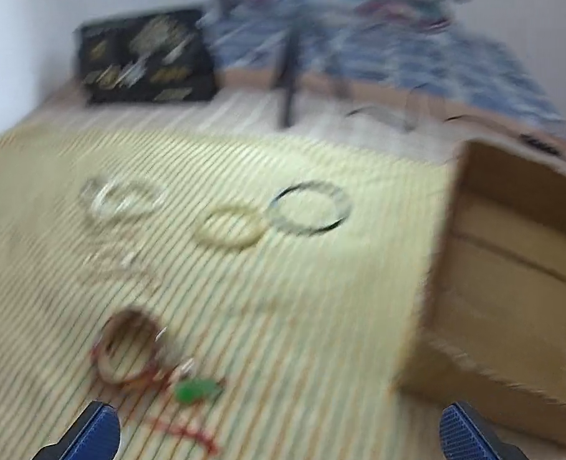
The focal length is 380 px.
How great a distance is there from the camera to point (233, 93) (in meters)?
0.577

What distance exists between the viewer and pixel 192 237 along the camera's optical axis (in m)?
0.325

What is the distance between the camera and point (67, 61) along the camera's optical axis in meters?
0.649

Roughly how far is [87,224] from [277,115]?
0.289 m

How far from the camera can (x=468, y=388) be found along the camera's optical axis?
17.8 centimetres

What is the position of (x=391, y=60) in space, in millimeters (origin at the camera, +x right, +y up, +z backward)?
(251, 408, -821)

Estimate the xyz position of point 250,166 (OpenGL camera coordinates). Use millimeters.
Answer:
(-34, 68, -404)

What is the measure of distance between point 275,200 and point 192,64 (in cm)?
29.4

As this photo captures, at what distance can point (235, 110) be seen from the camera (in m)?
0.525

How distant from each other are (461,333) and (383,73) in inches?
24.85

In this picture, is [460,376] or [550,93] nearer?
[460,376]

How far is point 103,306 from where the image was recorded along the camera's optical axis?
0.270 meters

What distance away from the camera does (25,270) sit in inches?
11.76

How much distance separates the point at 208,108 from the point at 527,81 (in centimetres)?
90.3

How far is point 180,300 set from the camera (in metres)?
0.274

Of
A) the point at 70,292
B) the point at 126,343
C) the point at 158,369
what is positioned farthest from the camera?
the point at 70,292

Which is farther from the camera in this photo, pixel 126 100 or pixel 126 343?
pixel 126 100

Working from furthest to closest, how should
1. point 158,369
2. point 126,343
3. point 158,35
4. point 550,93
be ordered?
1. point 550,93
2. point 158,35
3. point 126,343
4. point 158,369

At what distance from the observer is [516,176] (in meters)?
0.338

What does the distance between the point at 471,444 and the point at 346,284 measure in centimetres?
20.9

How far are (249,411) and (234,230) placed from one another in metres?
0.162

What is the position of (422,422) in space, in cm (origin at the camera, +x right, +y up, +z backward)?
(8.7, -11.5, -20.3)

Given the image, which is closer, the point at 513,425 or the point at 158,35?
the point at 513,425
